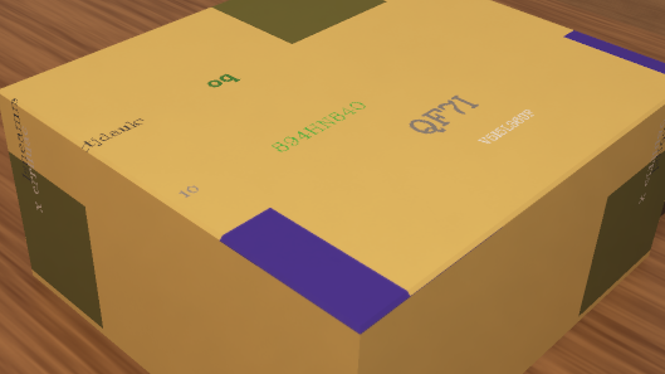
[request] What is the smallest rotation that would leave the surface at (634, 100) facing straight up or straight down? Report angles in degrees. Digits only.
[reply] 0
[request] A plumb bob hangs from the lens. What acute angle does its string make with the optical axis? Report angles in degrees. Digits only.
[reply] 55
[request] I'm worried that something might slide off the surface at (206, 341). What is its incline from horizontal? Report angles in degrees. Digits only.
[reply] 90
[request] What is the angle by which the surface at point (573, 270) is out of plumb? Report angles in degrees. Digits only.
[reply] 0
